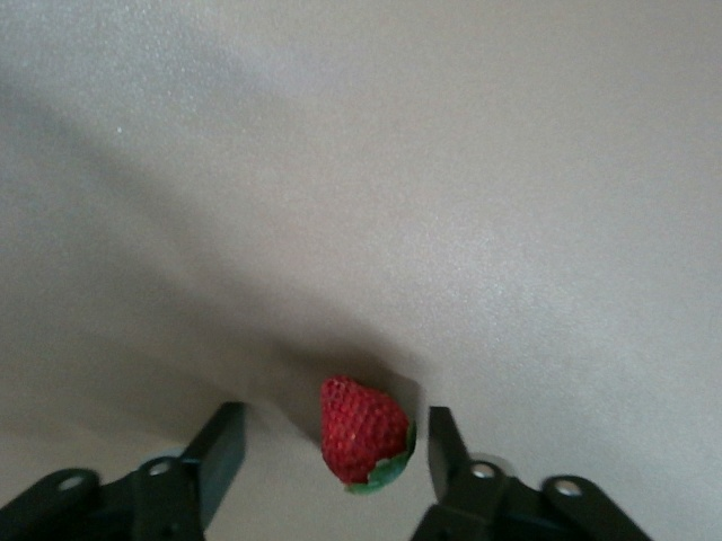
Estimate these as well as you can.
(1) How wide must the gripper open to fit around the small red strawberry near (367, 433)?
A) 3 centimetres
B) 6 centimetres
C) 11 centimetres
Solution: A
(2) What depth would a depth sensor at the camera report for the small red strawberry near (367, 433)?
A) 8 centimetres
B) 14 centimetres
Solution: B
